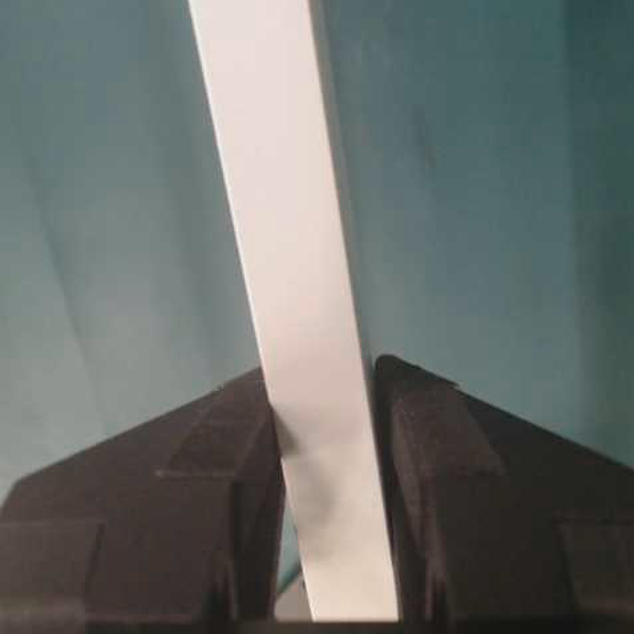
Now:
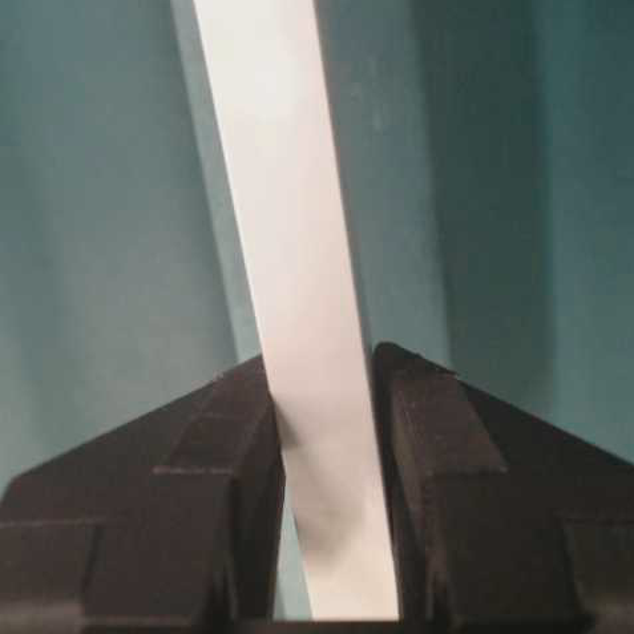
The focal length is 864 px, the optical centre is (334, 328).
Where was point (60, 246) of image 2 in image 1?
[210, 168]
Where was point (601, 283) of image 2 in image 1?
[516, 180]
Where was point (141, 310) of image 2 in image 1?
hidden
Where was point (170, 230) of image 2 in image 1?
hidden
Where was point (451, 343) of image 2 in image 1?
[432, 220]
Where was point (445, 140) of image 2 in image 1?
[423, 99]
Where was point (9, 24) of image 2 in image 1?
[189, 44]
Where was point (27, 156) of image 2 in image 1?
[194, 116]
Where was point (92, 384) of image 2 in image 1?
[224, 252]
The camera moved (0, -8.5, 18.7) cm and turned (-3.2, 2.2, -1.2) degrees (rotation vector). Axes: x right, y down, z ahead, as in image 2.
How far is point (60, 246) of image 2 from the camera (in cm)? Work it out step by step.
Match in image 1: (210, 168)
Lens distortion: small
Corrected for the turn = (210, 168) rotated by (3.2, -2.2, 1.2) degrees = (178, 113)
Parallax in y = 113 - 246 = -133 px
Pixels from centre = 113 - 328 = -215 px
Depth = (focal length * move down - pixels from centre * move ahead) / parallax = (864 * (-8.5) - (-215) * 18.7) / (-133) = (-7344 - (-4020.5)) / (-133) = -3323.5 / (-133) = 25.0 cm
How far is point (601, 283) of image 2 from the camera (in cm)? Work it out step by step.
Match in image 1: (516, 180)
Lens distortion: small
Corrected for the turn = (516, 180) rotated by (3.2, -2.2, 1.2) degrees = (487, 135)
Parallax in y = 135 - 283 = -148 px
Pixels from centre = 135 - 328 = -193 px
Depth = (focal length * move down - pixels from centre * move ahead) / parallax = (864 * (-8.5) - (-193) * 18.7) / (-148) = (-7344 - (-3609.1)) / (-148) = -3734.9 / (-148) = 25.2 cm
